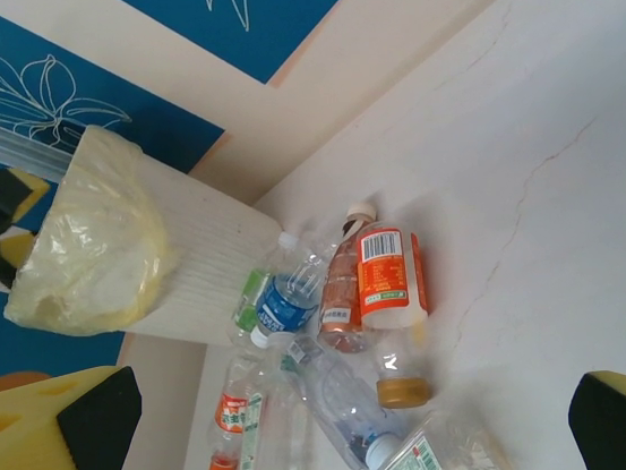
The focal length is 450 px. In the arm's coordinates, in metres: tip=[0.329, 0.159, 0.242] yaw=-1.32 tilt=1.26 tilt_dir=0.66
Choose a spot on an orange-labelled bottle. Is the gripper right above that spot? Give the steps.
Orange-labelled bottle: pixel (391, 278)
Going straight down, the gripper lands: right of the picture
Offset right in the picture ≈ -0.165 m
Offset up in the picture ≈ 0.155 m
Picture right, in the arm's axes = (cos(yaw), sin(yaw)) = (cos(-1.32), sin(-1.32)) = (0.248, -0.969)
Picture up, in the arm's axes = (-sin(yaw), cos(yaw)) = (0.969, 0.248)
Move = offset right × picture right + offset up × picture up = -0.165 × (0.248, -0.969) + 0.155 × (0.969, 0.248) = (0.109, 0.198) m
New position = tip + move = (0.329, 0.159) + (0.109, 0.198) = (0.438, 0.357) m
Length of the move = √(0.109² + 0.198²) = 0.226 m
Lined up (within 0.02 m)? 0.226 ≥ 0.02, so no
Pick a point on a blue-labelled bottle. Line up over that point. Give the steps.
Blue-labelled bottle: pixel (285, 300)
Going straight down, the gripper lands: right of the picture
Offset right in the picture ≈ -0.334 m
Offset up in the picture ≈ 0.194 m
Picture right, in the arm's axes = (cos(yaw), sin(yaw)) = (cos(-1.32), sin(-1.32)) = (0.248, -0.969)
Picture up, in the arm's axes = (-sin(yaw), cos(yaw)) = (0.969, 0.248)
Move = offset right × picture right + offset up × picture up = -0.334 × (0.248, -0.969) + 0.194 × (0.969, 0.248) = (0.105, 0.372) m
New position = tip + move = (0.329, 0.159) + (0.105, 0.372) = (0.434, 0.531) m
Length of the move = √(0.105² + 0.372²) = 0.387 m
Already lined up (within 0.02 m)? 0.387 ≥ 0.02, so no
